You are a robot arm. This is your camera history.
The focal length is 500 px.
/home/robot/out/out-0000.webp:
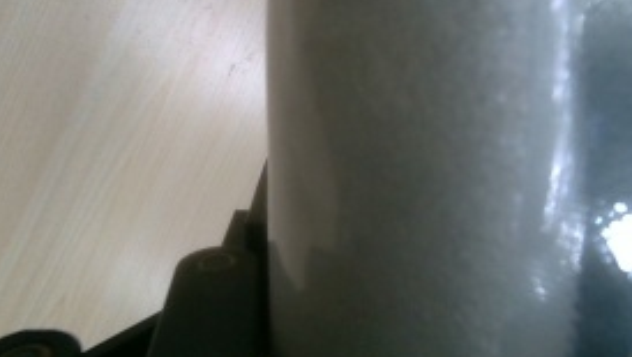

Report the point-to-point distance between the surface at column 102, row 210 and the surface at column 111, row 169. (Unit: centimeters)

2.9 centimeters

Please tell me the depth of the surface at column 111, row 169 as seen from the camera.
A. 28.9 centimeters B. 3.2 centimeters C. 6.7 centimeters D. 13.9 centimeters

A

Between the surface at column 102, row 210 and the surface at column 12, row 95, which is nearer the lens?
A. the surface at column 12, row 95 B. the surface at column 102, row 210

A

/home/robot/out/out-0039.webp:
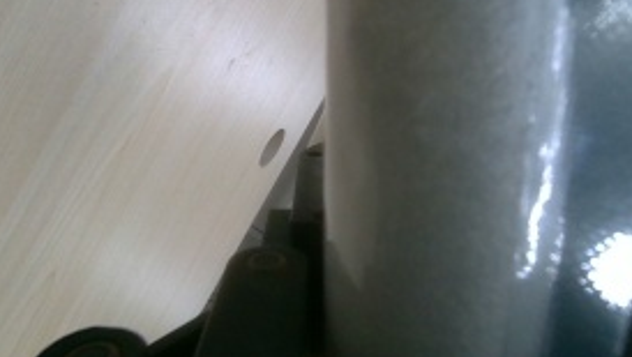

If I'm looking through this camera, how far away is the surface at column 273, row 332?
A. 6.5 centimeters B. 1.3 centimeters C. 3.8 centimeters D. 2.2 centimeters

A

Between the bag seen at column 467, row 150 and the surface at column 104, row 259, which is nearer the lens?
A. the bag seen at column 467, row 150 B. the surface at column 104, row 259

A

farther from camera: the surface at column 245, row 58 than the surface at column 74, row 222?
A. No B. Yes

B

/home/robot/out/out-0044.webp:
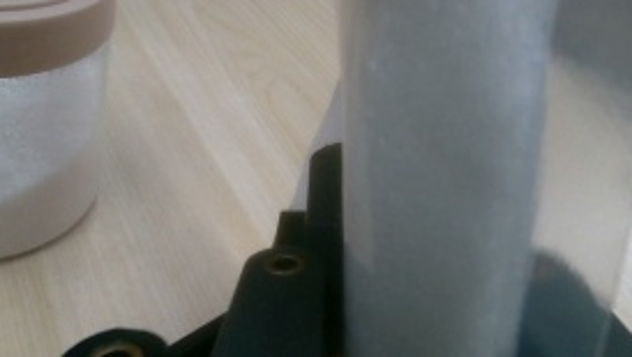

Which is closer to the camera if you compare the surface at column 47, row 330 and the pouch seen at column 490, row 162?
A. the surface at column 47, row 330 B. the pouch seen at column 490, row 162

B

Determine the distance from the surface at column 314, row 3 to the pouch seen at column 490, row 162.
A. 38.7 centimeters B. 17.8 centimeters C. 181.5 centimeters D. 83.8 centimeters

A

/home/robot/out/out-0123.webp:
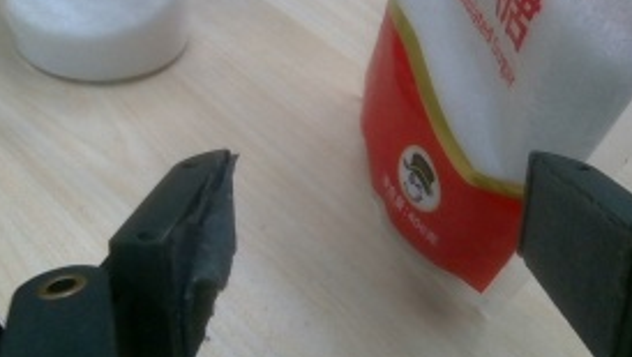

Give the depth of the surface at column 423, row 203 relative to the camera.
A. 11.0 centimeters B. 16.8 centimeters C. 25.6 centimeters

B

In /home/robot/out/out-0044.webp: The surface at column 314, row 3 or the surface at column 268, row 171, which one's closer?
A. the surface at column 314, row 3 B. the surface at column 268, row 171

B

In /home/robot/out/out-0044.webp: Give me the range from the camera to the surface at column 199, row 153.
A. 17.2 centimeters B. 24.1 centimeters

B

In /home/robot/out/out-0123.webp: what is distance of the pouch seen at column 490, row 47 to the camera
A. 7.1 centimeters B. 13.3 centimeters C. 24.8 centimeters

B

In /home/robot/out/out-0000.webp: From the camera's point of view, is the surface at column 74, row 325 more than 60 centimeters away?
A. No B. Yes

A

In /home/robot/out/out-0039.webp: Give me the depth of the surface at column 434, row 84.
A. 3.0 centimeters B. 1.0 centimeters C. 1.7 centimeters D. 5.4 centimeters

D

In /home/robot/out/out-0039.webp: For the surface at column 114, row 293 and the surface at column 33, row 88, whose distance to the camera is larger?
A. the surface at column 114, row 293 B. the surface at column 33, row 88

A

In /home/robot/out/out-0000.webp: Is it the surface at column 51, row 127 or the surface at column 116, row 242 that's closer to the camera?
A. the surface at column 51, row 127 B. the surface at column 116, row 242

A

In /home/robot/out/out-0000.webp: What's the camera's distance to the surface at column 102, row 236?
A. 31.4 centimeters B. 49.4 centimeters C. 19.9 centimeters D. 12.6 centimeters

A

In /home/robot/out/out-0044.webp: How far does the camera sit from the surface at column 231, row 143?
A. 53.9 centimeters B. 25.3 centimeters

B

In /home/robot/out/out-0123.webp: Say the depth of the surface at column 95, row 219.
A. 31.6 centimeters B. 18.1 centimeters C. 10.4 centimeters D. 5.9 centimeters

B

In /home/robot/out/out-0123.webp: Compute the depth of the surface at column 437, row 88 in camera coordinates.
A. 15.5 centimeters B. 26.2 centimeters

A

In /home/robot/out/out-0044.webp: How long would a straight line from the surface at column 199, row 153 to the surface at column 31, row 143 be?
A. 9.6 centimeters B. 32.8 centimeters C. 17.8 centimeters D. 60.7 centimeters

A

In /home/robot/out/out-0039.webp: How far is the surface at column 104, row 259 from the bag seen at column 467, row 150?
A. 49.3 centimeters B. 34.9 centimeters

B

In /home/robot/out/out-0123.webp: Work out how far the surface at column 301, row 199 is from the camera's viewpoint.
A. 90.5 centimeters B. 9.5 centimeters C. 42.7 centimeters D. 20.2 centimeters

D

